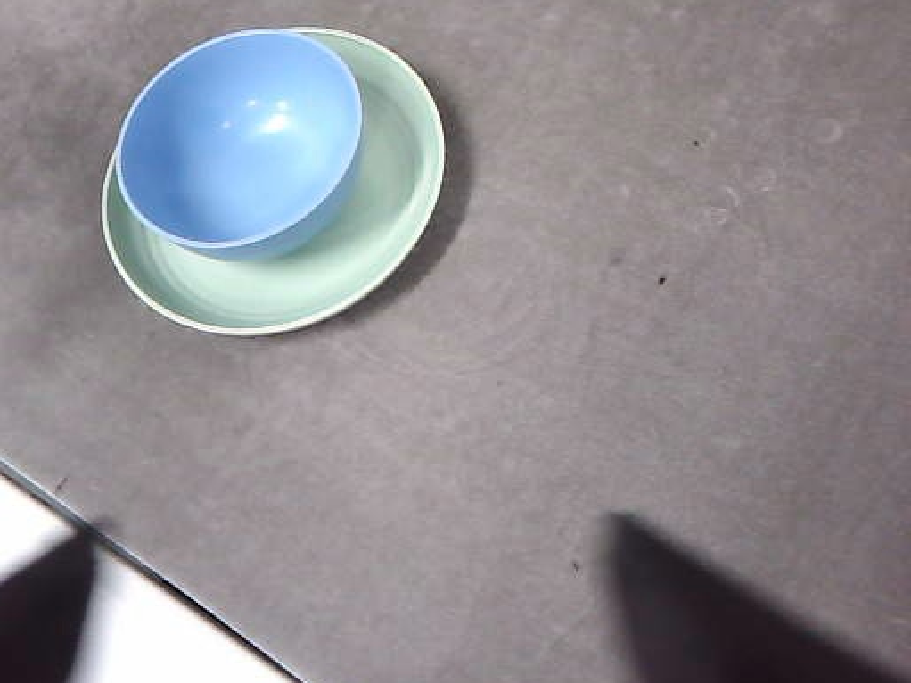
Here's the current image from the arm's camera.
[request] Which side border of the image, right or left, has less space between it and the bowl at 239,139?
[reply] Left
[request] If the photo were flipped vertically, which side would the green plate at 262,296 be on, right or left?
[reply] Left
